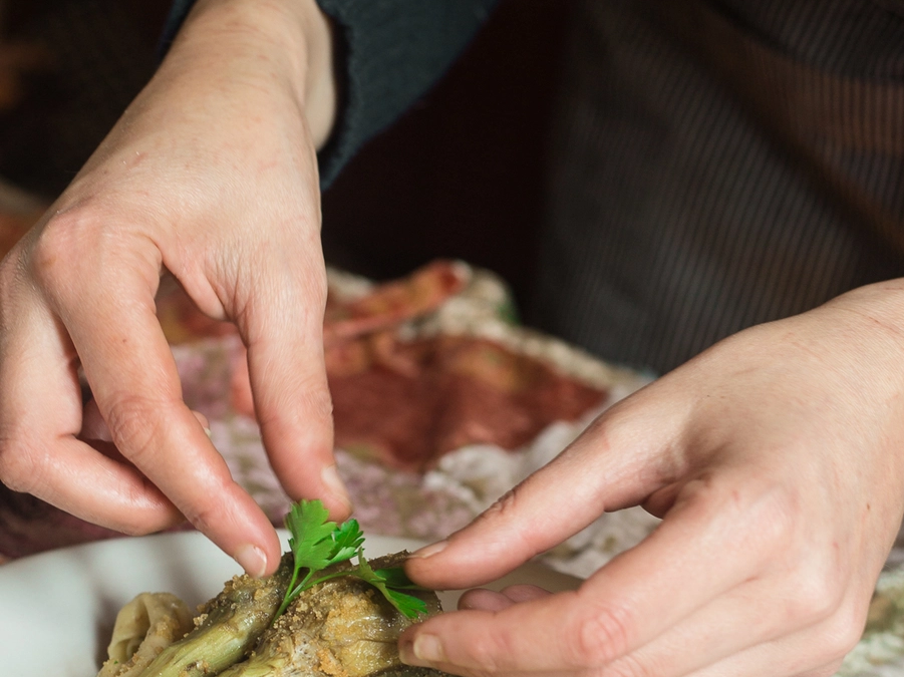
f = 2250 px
Query: open gripper how much for the parsley sprig? Use centimetres. Return JSON.
Result: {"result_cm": 3.4}
Query: Checking: how far is the parsley sprig from my camera right now? Use centimetres. Return JSON.
Result: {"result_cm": 62.9}
